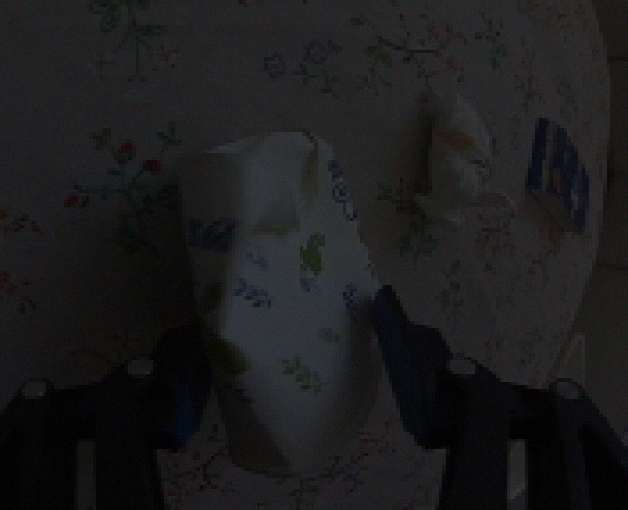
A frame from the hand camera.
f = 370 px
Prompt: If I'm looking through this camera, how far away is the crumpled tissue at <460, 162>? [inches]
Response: ~5.8 inches.

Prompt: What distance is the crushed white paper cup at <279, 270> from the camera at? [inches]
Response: ~3.5 inches.

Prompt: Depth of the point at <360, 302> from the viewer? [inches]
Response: ~4.4 inches.

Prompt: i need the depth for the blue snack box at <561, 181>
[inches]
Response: ~8.6 inches.

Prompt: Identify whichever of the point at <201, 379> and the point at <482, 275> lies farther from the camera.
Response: The point at <482, 275>.

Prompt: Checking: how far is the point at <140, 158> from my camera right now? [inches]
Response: ~4.1 inches.

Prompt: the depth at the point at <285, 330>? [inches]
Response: ~3.5 inches.

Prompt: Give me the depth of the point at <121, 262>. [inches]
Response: ~4.2 inches.

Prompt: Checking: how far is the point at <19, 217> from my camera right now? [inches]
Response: ~3.4 inches.

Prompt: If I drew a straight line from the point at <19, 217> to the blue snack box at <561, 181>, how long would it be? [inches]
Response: ~11.8 inches.

